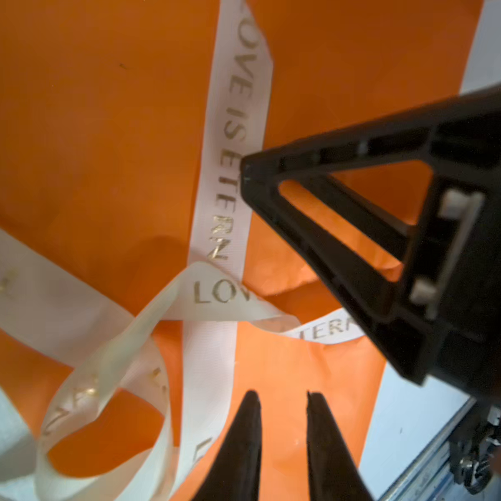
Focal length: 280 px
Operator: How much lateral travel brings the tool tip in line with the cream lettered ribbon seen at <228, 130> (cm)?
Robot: 2.3 cm left
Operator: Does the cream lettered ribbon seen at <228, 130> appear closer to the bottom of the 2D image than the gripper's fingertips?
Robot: no
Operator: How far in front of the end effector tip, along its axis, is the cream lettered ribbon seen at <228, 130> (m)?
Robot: 0.073 m
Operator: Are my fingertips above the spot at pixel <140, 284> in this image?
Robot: no
